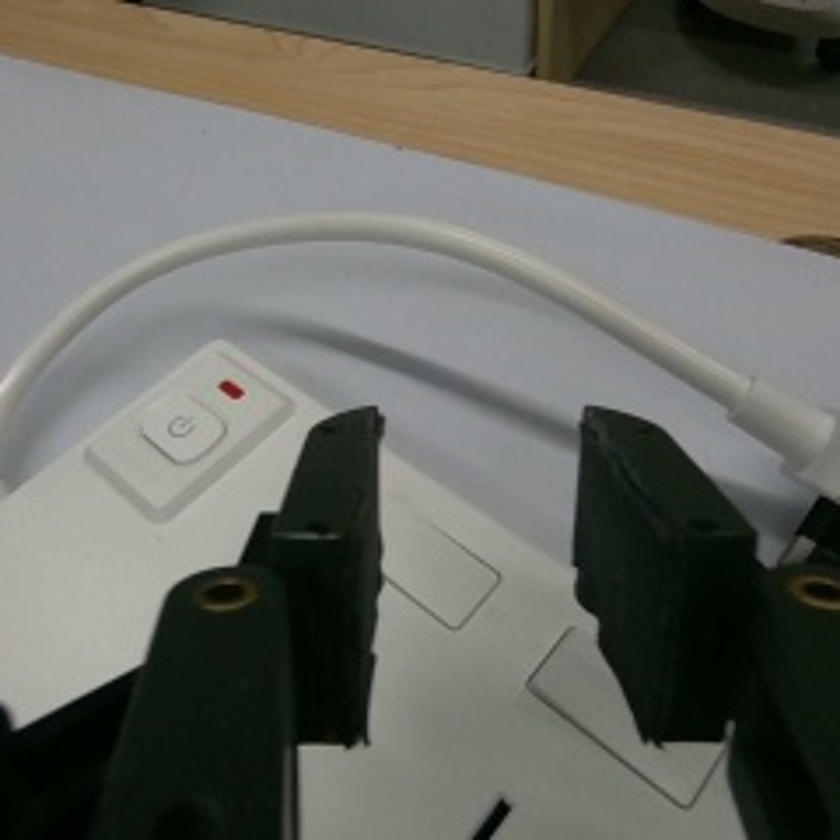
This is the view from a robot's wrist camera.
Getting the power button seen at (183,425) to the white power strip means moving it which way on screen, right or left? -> Right
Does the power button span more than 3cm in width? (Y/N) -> N
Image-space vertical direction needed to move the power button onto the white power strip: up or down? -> Down
